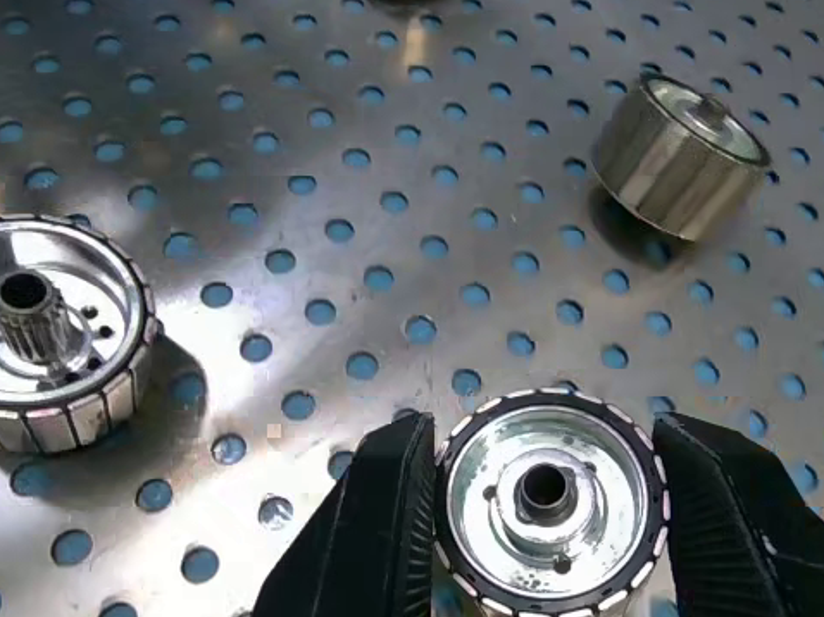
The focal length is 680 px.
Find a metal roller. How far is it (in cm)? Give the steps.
Position in the image: (674, 157)
Opposite edges: (615, 108), (737, 206)
Span in the image = sqrt((737 - 615)^2 + (206 - 108)^2) = 156 px
Physical span ≈ 3.6 cm
Depth = focal length * physical span / span in the image = 680 * 3.6 / 156 = 15.7 cm
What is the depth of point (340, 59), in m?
0.18
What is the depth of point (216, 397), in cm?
13.6
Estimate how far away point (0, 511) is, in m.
0.12
